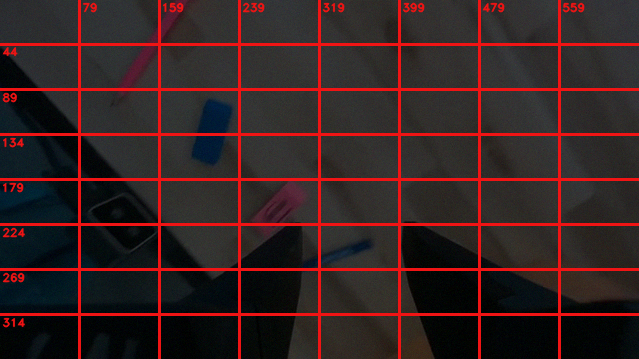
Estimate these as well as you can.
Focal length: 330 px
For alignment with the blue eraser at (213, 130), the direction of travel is left.
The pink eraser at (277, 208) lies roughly 172 millimetres from the fingertips.
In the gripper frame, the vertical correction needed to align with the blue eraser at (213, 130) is 3 millimetres up.
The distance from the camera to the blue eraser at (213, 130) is 259 millimetres.
